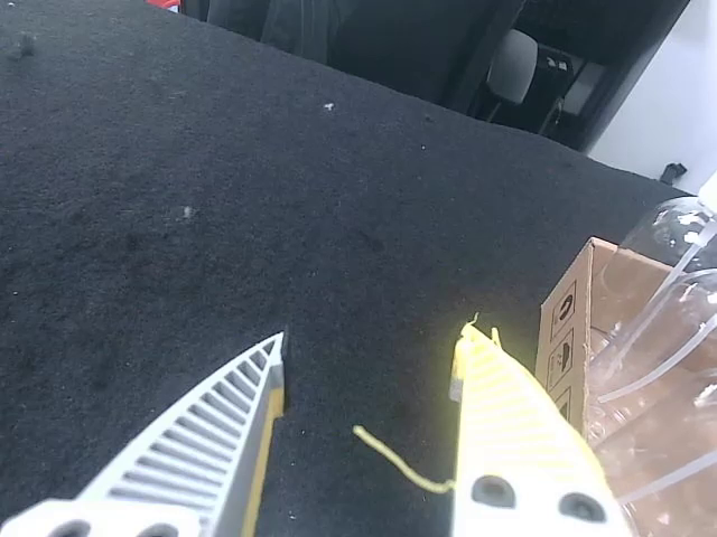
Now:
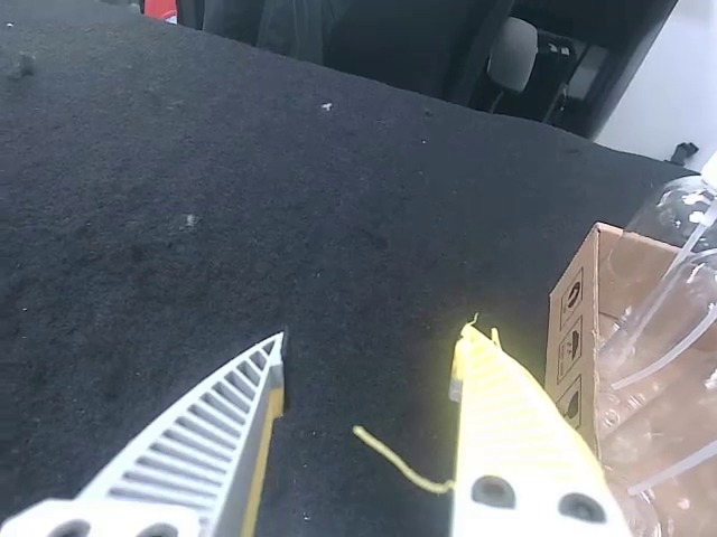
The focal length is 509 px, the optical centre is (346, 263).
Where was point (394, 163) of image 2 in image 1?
[394, 167]
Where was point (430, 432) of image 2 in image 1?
[419, 436]
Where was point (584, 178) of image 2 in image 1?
[579, 192]
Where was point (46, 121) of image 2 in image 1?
[45, 104]
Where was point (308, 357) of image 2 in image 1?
[301, 356]
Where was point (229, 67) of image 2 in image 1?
[232, 61]
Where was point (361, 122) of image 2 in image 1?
[362, 124]
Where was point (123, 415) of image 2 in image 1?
[112, 405]
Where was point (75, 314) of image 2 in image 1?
[67, 301]
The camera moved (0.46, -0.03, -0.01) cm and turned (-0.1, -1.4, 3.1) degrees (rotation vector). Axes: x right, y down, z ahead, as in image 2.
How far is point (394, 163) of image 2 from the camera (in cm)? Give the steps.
Match in image 1: (394, 167)
Lens distortion: small
With the camera's turn undone = (394, 167) rotated by (0.1, 1.4, -3.1) degrees = (401, 163)
Shift in x = 401 - 394 = 7 px, too small to triangulate
Depth ≈ 36.5 cm
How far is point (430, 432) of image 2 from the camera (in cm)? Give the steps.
Match in image 1: (419, 436)
Lens distortion: small
With the camera's turn undone = (419, 436) rotated by (0.1, 1.4, -3.1) degrees = (441, 431)
Shift in x = 441 - 430 = 11 px
Pixels from centre = 441 - 346 = 95 px
Depth = (focal length * move right - pixels from centre * move ahead) / shift = (509 * 0.46 - 95 * (-0.01)) / 11 = (234.14 - (-0.95)) / 11 = 235.09 / 11 = 21.4 cm
